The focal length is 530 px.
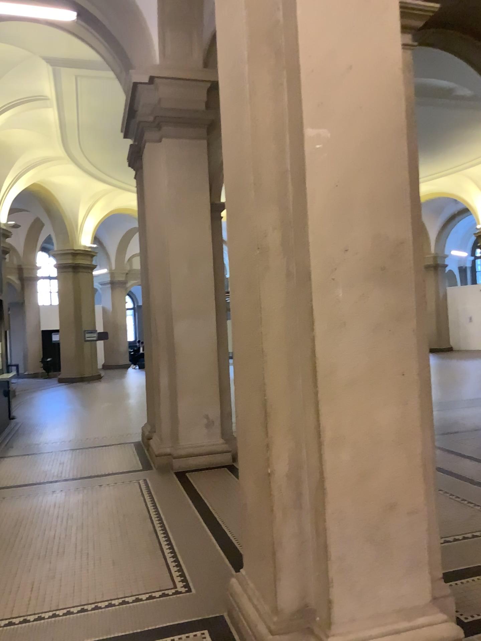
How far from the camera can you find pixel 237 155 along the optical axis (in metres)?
2.57

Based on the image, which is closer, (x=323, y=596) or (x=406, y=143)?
(x=323, y=596)

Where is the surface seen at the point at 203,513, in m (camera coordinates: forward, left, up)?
(4.64, 0.32, -1.75)

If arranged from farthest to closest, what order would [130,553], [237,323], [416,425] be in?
[130,553]
[237,323]
[416,425]

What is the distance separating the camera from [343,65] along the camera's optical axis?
2455 mm

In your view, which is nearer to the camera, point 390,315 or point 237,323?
point 390,315

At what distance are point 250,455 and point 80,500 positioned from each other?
9.62 ft

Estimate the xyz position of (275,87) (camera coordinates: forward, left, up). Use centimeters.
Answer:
(253, -17, 108)

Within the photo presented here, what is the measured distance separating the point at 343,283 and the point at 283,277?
0.29 m

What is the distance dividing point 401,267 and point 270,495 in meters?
1.25

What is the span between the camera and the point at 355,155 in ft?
8.05

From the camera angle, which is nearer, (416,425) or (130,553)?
(416,425)

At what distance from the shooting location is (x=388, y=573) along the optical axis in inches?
95.4

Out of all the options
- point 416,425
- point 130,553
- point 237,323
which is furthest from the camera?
point 130,553

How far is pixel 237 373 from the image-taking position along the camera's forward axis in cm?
279

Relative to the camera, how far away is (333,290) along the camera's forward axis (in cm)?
240

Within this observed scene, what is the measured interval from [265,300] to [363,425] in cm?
74

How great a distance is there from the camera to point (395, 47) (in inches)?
100

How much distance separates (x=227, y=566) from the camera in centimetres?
370

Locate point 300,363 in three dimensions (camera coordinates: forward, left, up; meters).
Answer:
(2.45, -0.28, -0.23)

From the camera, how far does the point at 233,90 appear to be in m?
2.57

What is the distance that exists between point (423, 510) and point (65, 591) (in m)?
2.29

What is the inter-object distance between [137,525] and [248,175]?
3151 millimetres
